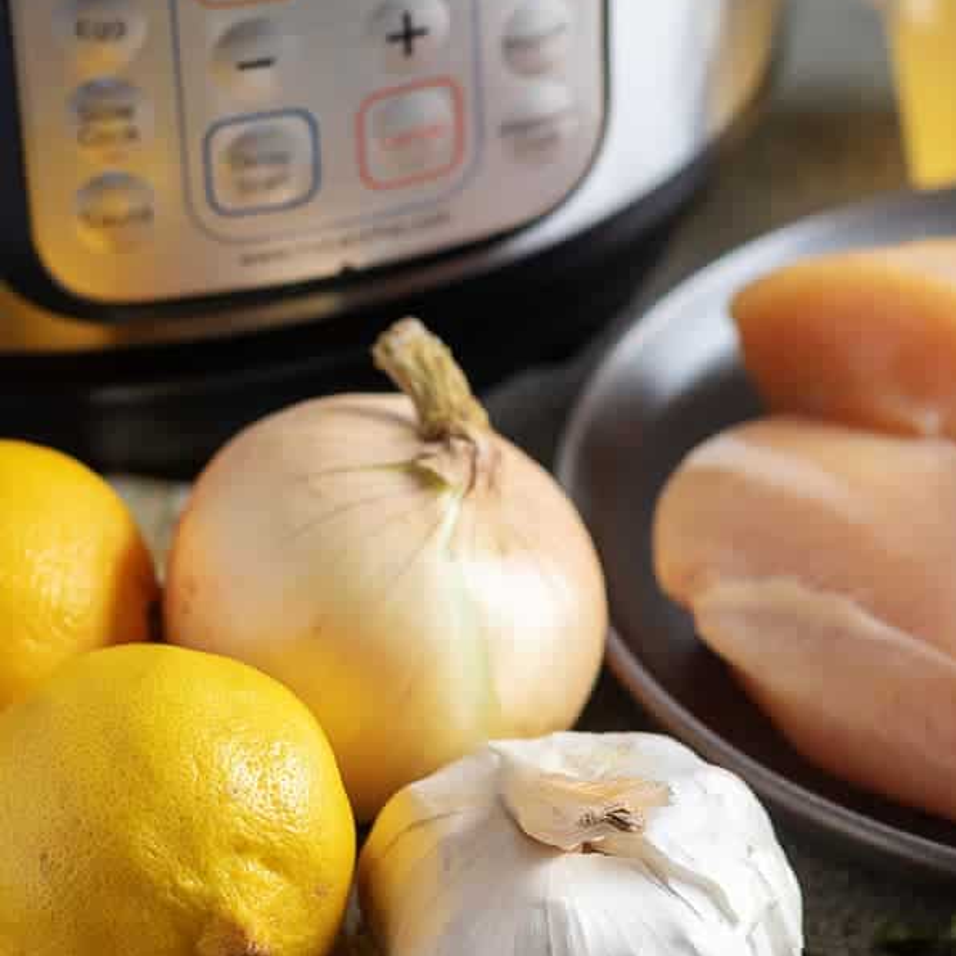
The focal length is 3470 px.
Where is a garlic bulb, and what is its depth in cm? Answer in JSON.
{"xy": [580, 919], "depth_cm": 58.4}
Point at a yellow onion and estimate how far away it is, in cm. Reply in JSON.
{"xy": [396, 572], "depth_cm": 64.1}
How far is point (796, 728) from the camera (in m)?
0.665
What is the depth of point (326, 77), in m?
0.709
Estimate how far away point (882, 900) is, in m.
0.649
